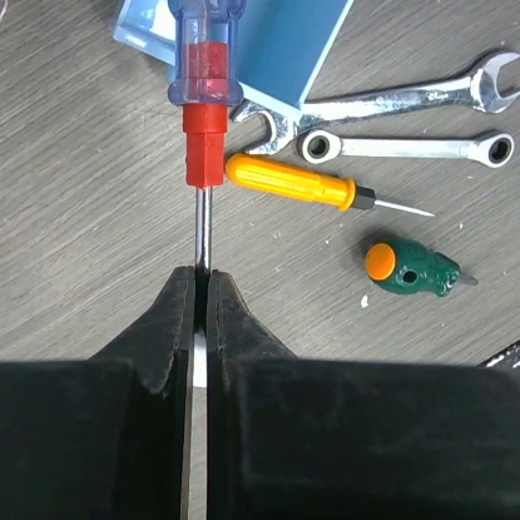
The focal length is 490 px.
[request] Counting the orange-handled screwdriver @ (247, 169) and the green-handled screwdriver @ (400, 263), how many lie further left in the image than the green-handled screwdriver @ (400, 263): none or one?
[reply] One.
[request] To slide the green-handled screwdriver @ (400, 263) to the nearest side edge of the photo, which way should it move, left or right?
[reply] Right.
